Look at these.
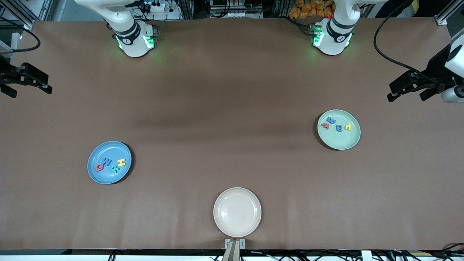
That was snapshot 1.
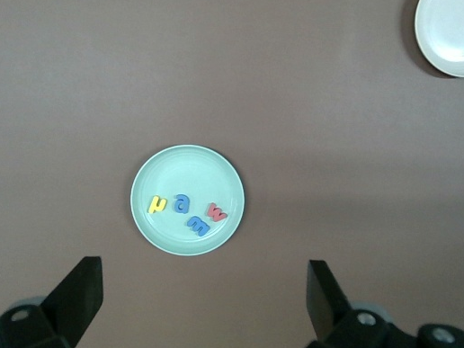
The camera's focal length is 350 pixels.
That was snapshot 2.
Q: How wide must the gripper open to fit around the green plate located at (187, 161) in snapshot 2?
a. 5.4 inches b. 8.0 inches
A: b
